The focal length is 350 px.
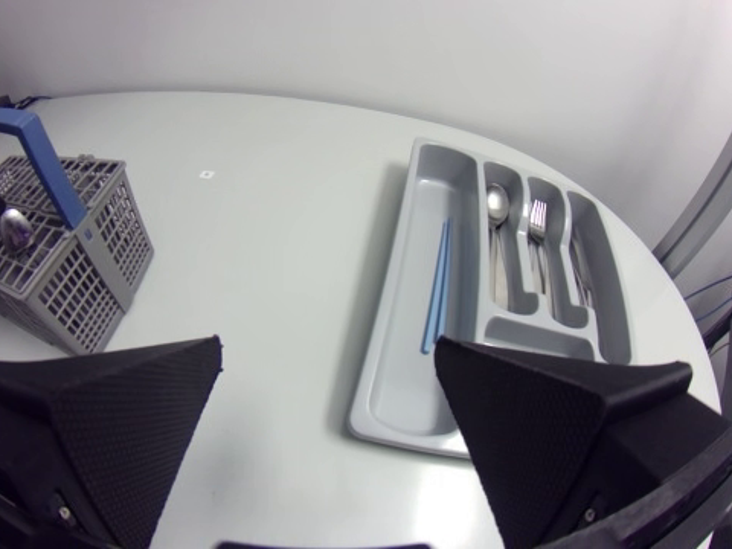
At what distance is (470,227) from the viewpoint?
366mm

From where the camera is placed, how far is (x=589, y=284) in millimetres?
378

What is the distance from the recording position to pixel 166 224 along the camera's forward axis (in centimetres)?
34.7

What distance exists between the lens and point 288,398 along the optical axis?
0.850 ft

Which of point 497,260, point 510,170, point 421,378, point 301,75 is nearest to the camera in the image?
point 421,378

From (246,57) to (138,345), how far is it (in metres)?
0.536

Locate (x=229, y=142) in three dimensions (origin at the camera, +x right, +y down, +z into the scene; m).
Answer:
(-0.199, -0.195, 0.458)

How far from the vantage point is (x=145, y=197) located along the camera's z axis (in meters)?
0.369

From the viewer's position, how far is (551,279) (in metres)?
0.377

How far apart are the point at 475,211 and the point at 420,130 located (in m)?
0.257

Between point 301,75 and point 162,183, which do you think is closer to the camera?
point 162,183

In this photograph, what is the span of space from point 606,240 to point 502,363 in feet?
1.353

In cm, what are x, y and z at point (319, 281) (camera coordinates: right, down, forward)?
(-4.5, 0.7, 33.4)

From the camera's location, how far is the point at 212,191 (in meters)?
0.390

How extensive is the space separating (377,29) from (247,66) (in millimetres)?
252

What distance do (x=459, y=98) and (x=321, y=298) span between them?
461mm

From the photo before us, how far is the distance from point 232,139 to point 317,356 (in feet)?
1.190

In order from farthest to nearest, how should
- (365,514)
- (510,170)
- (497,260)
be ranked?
(510,170) → (497,260) → (365,514)

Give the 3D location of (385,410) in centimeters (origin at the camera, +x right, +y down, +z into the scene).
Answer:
(1.7, 11.0, 26.5)

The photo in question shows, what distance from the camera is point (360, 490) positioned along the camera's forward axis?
0.223 m

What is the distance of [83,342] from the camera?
0.212m

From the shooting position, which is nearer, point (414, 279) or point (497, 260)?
point (414, 279)
